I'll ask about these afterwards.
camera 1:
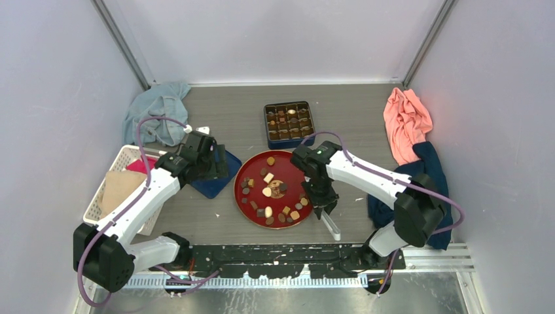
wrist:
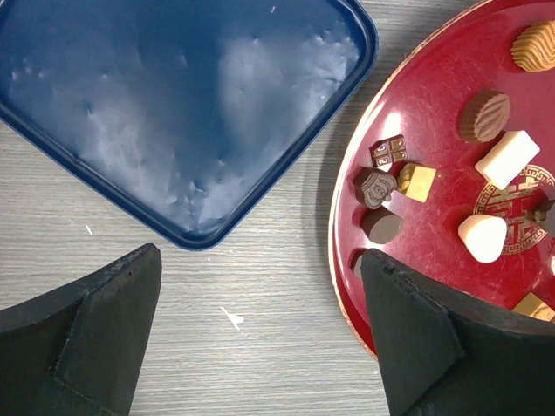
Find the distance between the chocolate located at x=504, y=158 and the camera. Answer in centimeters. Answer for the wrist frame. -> Measured from the camera, the chocolate located at x=504, y=158 is 25 cm away.
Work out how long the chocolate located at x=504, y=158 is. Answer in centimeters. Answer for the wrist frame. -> The maximum extent of the chocolate located at x=504, y=158 is roughly 4 cm.
